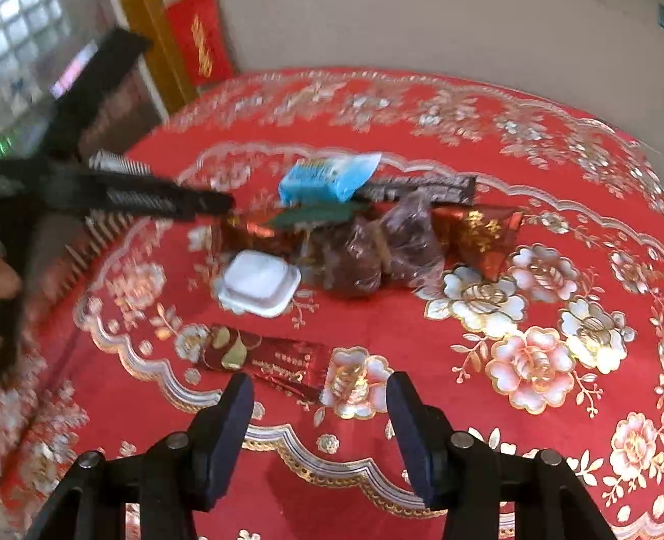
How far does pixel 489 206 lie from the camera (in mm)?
189

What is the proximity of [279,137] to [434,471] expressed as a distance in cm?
37.4

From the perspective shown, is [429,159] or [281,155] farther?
[281,155]

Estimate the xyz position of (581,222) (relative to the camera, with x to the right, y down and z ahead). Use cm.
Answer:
(22.8, -4.9, 22.0)

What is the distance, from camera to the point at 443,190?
197 mm

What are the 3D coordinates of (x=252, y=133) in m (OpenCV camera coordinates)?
(-0.101, -0.181, 0.379)

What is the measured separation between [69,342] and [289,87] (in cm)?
49.7

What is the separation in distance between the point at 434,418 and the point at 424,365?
9.3 centimetres

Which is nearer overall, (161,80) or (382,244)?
(382,244)

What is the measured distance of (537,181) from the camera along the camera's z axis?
0.847ft

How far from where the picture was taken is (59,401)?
180 millimetres

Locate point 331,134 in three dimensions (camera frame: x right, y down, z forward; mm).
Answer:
(0, -159, 346)

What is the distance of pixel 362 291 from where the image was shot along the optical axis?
0.20 meters

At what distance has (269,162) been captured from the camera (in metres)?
0.32

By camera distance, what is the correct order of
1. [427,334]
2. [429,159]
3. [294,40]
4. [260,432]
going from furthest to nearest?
1. [294,40]
2. [429,159]
3. [427,334]
4. [260,432]

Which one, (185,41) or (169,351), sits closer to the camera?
(169,351)

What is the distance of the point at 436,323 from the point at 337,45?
56.0 cm

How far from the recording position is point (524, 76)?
38.5 cm

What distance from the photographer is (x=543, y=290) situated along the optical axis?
18.8 centimetres

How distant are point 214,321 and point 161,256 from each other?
0.10 m

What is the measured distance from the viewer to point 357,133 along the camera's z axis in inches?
13.35

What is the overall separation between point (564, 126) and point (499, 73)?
15.7 centimetres

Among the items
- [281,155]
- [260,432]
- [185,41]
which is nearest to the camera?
[260,432]
